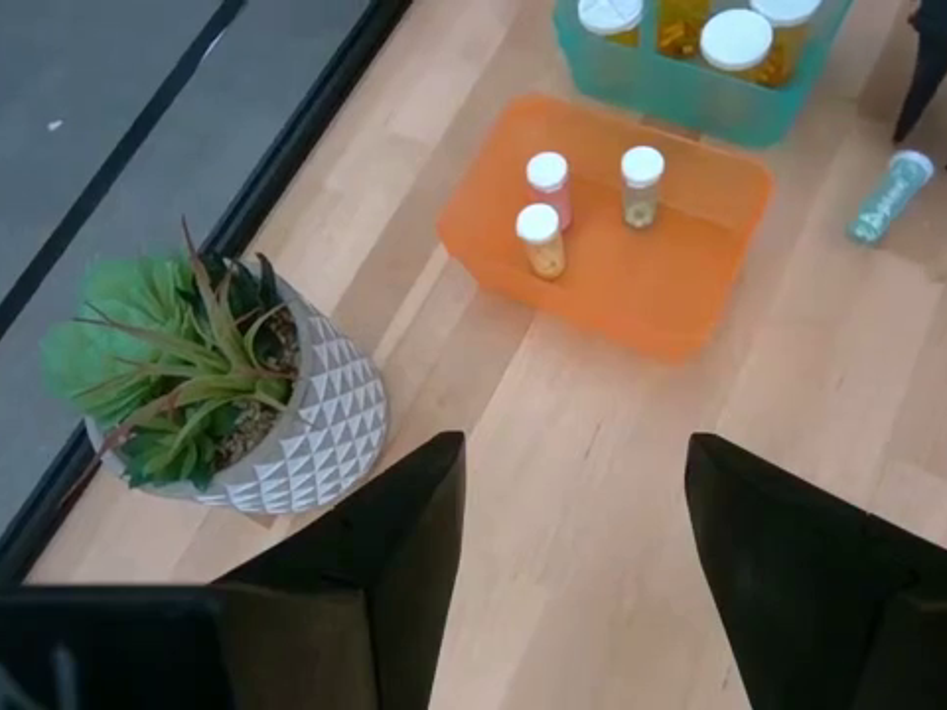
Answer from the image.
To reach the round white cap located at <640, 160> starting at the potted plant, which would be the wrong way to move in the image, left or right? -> left
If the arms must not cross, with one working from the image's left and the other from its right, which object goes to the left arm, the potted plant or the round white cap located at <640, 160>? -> the potted plant
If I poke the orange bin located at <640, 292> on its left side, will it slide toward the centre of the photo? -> no
